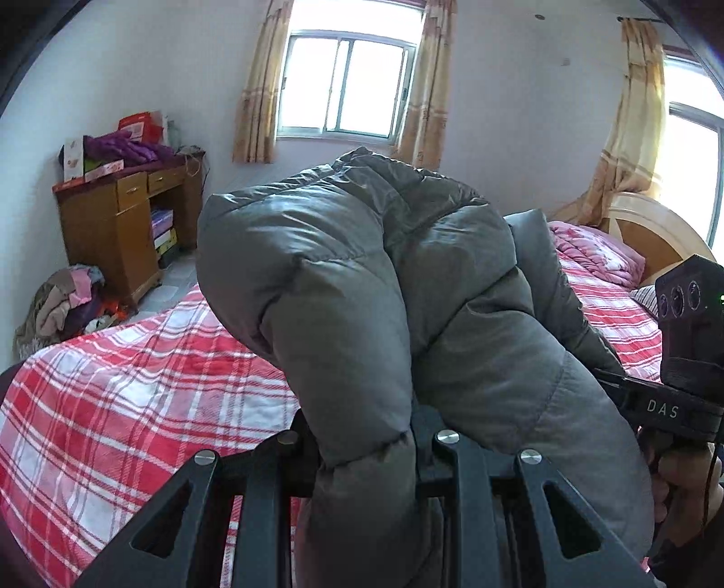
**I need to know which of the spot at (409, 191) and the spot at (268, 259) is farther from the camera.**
spot at (409, 191)

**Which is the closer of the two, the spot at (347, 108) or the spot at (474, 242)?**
spot at (474, 242)

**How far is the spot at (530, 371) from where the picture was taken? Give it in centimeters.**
10.7

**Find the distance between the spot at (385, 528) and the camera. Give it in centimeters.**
6.1

